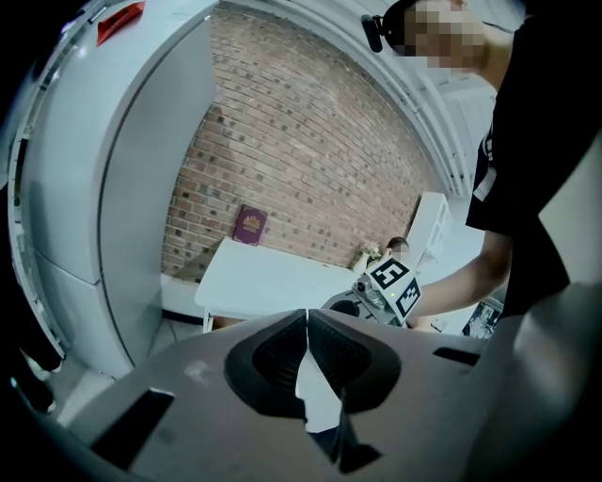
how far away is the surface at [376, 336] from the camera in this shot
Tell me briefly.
Depth: 0.056 m.
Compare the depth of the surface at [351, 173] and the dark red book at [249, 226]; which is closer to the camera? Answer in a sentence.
It looks like the dark red book at [249, 226] is nearer.
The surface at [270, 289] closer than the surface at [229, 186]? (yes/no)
yes
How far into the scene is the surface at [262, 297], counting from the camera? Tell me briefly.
Somewhere near 0.439 m.
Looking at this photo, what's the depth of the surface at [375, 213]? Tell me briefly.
1.231 m, roughly.
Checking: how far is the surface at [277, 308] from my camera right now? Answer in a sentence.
The depth is 0.413 m.
